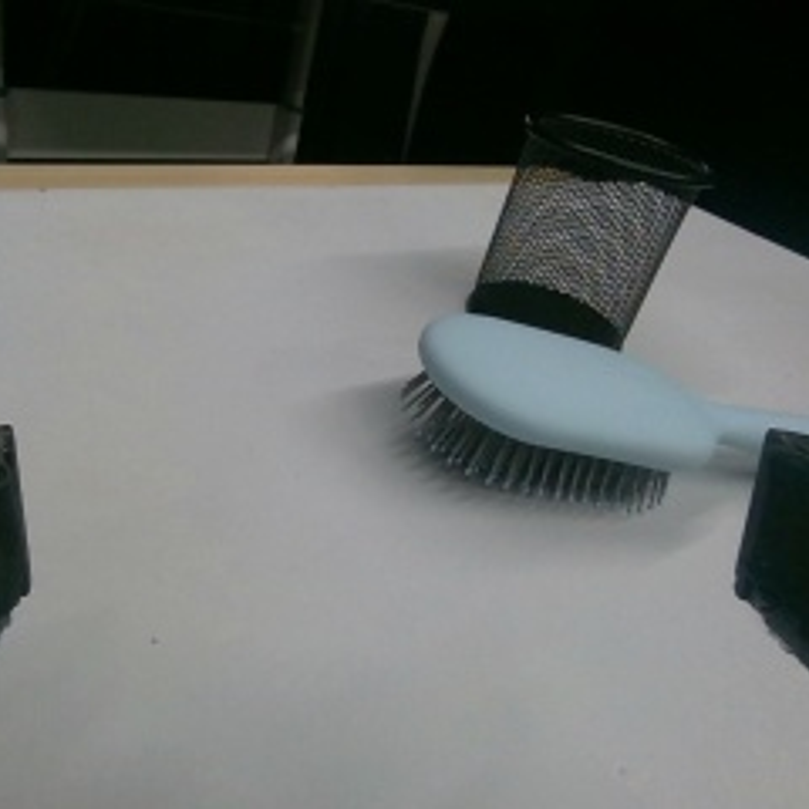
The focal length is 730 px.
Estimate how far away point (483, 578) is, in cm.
23.1
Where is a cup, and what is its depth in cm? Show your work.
Position in the image: (608, 187)
Opposite edges: (507, 205), (663, 257)
Apparent size = √((663 - 507)² + (257 - 205)²) = 164 px
Physical size ≈ 7.6 cm
Distance from the camera = focal length × physical size / apparent size = 730 × 7.6 / 164 = 33.8 cm
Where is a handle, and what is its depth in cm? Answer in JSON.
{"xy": [746, 423], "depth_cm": 29.0}
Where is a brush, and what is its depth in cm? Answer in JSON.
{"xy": [541, 412], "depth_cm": 23.9}
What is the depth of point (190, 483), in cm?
23.9
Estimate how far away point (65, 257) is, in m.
0.345
